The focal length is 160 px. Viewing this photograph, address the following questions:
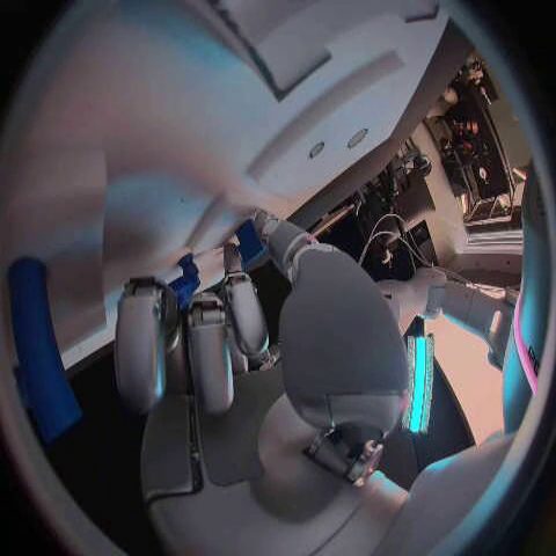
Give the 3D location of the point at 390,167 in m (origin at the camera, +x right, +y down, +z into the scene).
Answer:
(0.434, -0.330, 0.425)

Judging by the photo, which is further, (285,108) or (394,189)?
(394,189)

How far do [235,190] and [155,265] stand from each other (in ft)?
0.24

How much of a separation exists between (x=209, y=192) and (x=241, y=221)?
0.06 m

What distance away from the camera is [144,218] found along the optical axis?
59 mm

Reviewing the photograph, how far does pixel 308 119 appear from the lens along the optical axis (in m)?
0.07

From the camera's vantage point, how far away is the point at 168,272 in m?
0.12

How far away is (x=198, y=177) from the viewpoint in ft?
0.21

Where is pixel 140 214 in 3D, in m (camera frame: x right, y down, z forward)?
(-0.061, -0.024, 0.056)

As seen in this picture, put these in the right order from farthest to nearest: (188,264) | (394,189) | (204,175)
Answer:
(394,189), (188,264), (204,175)

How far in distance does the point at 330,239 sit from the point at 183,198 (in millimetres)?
2328

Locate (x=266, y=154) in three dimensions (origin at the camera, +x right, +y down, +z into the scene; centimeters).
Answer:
(-0.3, -5.6, 7.8)

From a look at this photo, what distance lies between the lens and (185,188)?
64 millimetres

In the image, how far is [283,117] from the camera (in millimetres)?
61

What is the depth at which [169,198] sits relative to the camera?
62mm

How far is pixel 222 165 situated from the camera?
6.8 cm

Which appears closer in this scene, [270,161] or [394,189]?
[270,161]

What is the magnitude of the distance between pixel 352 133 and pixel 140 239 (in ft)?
0.50

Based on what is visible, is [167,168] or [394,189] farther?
[394,189]

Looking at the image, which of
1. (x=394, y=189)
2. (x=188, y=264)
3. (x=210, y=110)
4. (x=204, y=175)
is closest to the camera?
(x=210, y=110)

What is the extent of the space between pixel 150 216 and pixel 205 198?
0.03 m

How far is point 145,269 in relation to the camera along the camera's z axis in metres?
0.09
